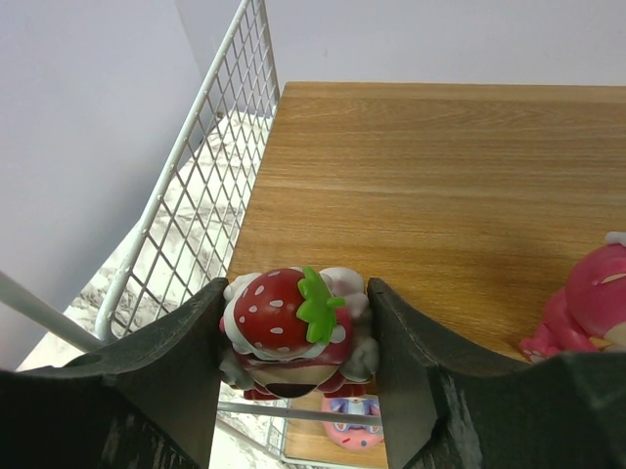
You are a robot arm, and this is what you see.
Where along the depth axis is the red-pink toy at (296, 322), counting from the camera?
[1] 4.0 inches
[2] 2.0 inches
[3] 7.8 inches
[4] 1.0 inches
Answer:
1
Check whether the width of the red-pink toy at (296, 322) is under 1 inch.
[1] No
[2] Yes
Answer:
1
